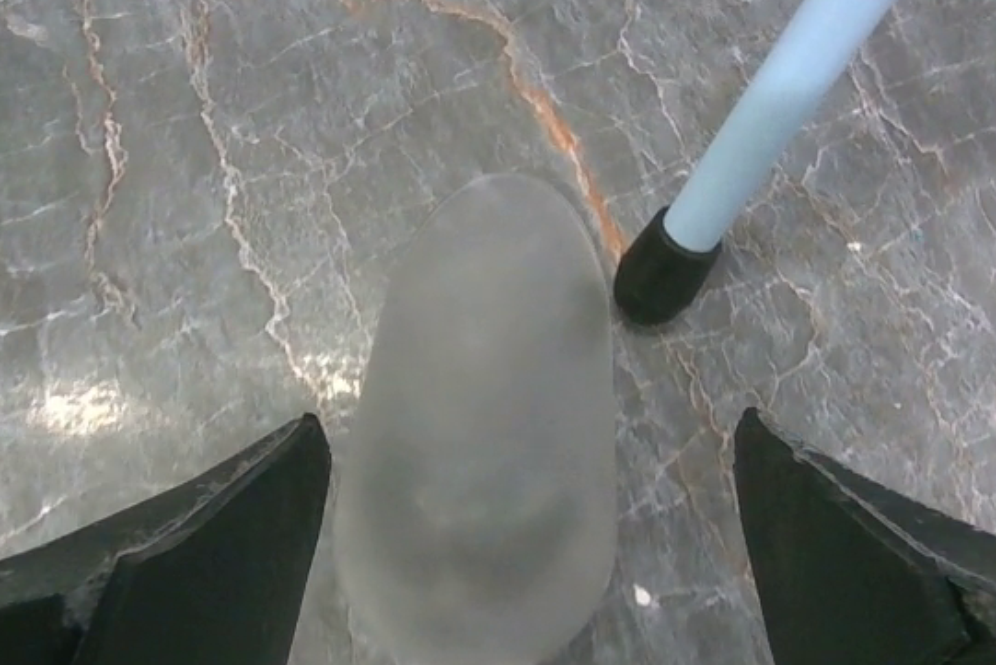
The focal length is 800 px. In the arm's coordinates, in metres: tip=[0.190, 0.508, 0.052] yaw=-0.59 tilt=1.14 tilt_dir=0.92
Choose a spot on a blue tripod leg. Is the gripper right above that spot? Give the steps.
Blue tripod leg: pixel (766, 102)
Where the gripper would land: (507, 456)
Offset right in the image ≈ 0.042 m
Offset up in the image ≈ 0.059 m
Image right, in the arm's axes = (cos(yaw), sin(yaw)) = (cos(-0.59), sin(-0.59)) = (0.831, -0.556)
Image up, in the arm's axes = (-sin(yaw), cos(yaw)) = (0.556, 0.831)
Move = offset right × image right + offset up × image up = 0.042 × (0.831, -0.556) + 0.059 × (0.556, 0.831) = (0.068, 0.026) m
Target = tip + move = (0.190, 0.508) + (0.068, 0.026) = (0.258, 0.534) m
Length of the move = √(0.068² + 0.026²) = 0.073 m
Lined up (within 0.02 m)? 0.073 ≥ 0.02, so no
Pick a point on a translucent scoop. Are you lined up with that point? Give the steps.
Translucent scoop: pixel (479, 470)
Where the gripper would land: (507, 456)
Offset right in the image ≈ -0.007 m
Offset up in the image ≈ -0.004 m
Image right, in the arm's axes = (cos(yaw), sin(yaw)) = (cos(-0.59), sin(-0.59)) = (0.831, -0.556)
Image up, in the arm's axes = (-sin(yaw), cos(yaw)) = (0.556, 0.831)
Move = offset right × image right + offset up × image up = -0.007 × (0.831, -0.556) + (-0.004) × (0.556, 0.831) = (-0.008, 0.001) m
Target = tip + move = (0.190, 0.508) + (-0.008, 0.001) = (0.182, 0.509) m
Length of the move = √((-0.008)² + 0.001²) = 0.008 m
Lined up (within 0.02 m)? 0.008 < 0.02, so yes
